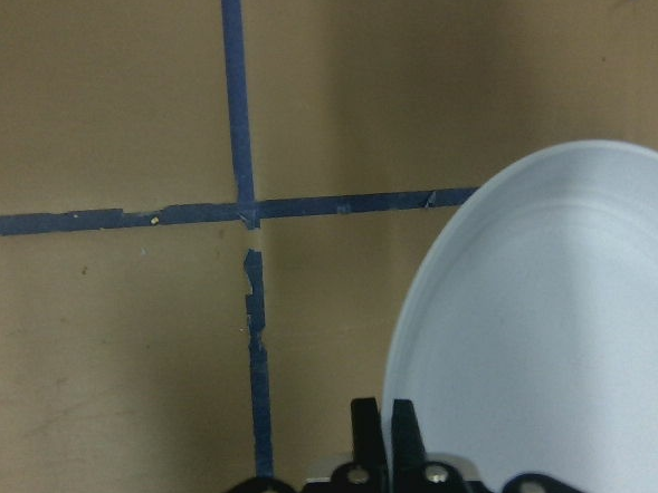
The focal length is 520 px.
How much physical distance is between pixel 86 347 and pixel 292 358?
10.1cm

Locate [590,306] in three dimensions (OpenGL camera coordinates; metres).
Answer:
(0.102, -0.023, -0.198)

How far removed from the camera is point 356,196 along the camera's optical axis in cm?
27.1

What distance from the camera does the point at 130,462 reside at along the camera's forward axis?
26.5 cm

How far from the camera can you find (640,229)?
20.2 cm

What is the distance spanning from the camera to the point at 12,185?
0.240m

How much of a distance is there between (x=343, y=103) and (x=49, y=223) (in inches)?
6.02

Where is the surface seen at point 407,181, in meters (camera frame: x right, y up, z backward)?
(0.042, 0.035, -0.275)

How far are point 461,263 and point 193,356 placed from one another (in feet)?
0.494

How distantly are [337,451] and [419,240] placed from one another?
0.125m

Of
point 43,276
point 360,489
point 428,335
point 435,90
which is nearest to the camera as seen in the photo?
point 360,489

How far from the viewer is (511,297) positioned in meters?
0.189

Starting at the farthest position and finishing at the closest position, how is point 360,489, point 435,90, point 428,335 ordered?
point 435,90 → point 428,335 → point 360,489

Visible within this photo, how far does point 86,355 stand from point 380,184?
170 millimetres

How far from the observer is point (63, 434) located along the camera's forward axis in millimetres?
258

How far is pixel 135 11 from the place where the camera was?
0.242m

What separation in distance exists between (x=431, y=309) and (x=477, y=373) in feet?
0.099

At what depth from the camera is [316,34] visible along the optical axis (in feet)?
0.843

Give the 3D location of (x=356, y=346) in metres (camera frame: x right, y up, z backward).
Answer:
(0.015, -0.054, -0.281)

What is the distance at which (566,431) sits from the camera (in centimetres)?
19.6

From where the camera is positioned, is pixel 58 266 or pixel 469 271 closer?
pixel 469 271

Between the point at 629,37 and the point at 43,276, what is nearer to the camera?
the point at 43,276

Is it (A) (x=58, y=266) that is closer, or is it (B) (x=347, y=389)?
(A) (x=58, y=266)
